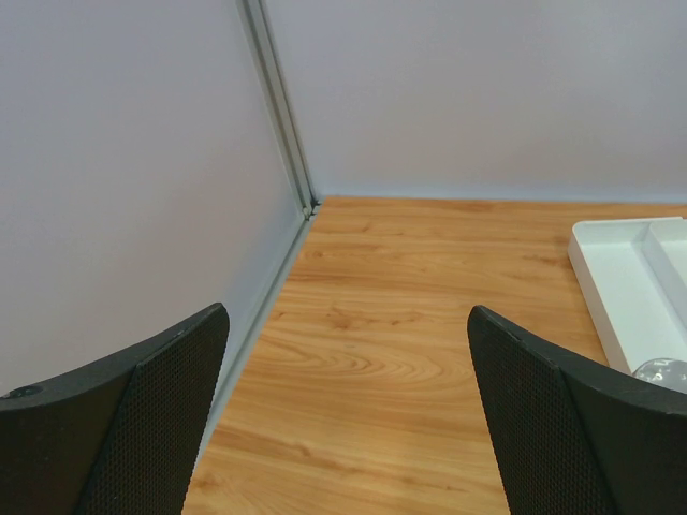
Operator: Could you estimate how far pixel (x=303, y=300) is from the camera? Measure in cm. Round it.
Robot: Close to 59 cm.
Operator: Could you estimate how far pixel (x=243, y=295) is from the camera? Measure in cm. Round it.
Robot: Close to 63 cm.
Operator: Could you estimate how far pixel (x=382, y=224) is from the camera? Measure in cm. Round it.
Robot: Close to 69 cm.
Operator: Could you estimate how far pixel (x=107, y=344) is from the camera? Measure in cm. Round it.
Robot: Close to 40 cm.
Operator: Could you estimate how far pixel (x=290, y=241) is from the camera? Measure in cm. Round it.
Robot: Close to 74 cm.
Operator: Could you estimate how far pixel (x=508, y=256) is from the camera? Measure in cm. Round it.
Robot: Close to 59 cm.
